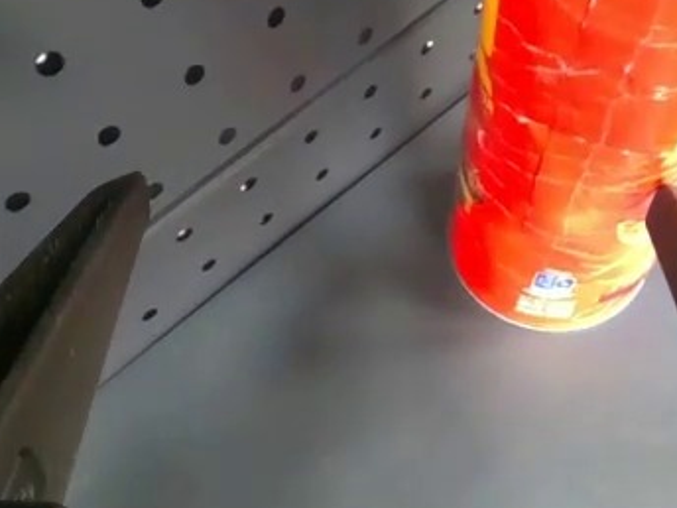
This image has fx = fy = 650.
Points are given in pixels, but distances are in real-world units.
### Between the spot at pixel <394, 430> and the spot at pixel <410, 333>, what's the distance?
0.031 m

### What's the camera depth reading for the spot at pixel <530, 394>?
0.201 m

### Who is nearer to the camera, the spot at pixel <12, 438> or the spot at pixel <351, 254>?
the spot at pixel <12, 438>

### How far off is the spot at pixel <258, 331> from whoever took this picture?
0.216 m

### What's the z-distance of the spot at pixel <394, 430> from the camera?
0.200 m

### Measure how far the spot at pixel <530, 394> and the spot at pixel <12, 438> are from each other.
0.159 m

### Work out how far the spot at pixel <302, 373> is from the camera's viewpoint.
0.209 m

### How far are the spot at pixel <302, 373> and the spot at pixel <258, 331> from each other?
0.021 m

